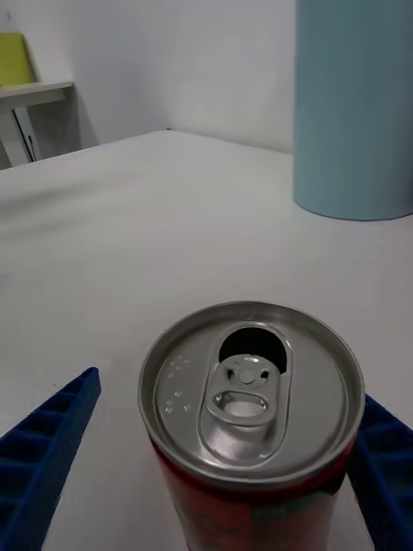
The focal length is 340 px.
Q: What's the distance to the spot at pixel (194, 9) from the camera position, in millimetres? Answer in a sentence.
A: The depth of the spot at pixel (194, 9) is 652 millimetres.
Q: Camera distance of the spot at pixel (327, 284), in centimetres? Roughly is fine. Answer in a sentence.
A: The camera sees the spot at pixel (327, 284) at a depth of 28 centimetres.
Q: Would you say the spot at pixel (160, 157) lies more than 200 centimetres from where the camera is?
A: no
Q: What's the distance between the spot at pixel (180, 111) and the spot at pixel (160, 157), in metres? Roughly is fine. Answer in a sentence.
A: The spot at pixel (180, 111) and the spot at pixel (160, 157) sit about 0.25 metres from each other.
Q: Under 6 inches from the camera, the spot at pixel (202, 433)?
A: yes
